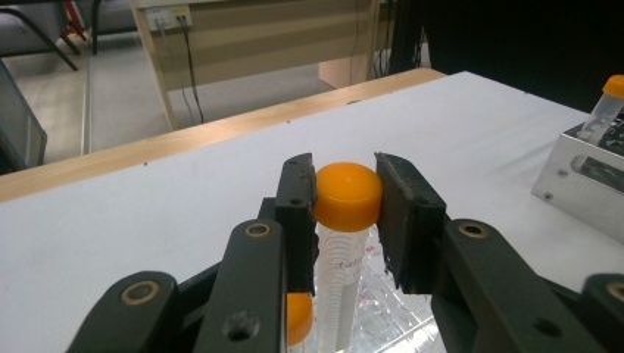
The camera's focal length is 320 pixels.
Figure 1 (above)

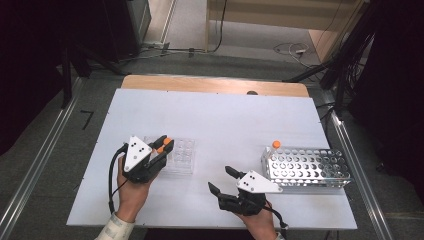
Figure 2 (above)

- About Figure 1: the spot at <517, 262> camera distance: 2.4 inches
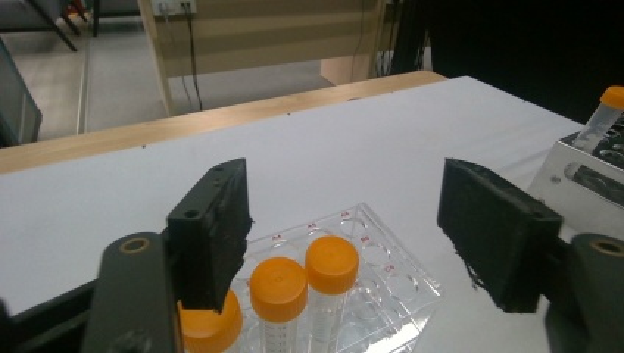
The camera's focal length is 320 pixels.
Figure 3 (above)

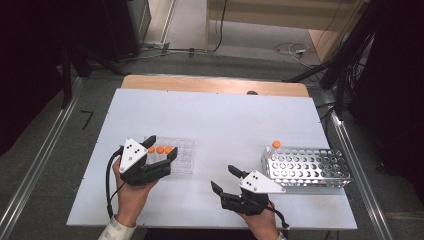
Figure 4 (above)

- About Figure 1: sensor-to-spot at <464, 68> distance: 53.1 inches
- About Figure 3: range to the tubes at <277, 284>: 4.4 inches
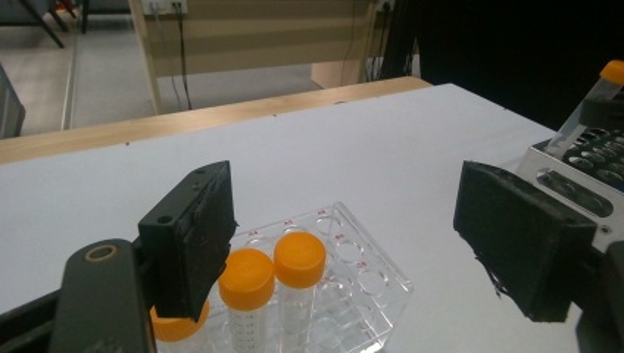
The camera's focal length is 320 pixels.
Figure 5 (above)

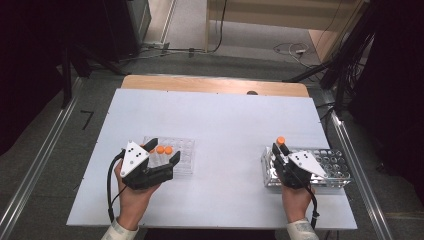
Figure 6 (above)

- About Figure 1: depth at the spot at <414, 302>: 9.4 inches
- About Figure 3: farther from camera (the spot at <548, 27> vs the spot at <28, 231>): The spot at <548, 27>
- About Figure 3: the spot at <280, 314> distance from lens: 4.3 inches
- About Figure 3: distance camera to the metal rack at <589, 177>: 11.3 inches
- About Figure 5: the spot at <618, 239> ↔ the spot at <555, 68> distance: 37.4 inches
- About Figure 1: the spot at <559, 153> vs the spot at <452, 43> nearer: The spot at <559, 153>
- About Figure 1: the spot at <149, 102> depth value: 88.0 inches
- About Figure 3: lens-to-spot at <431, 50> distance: 59.6 inches
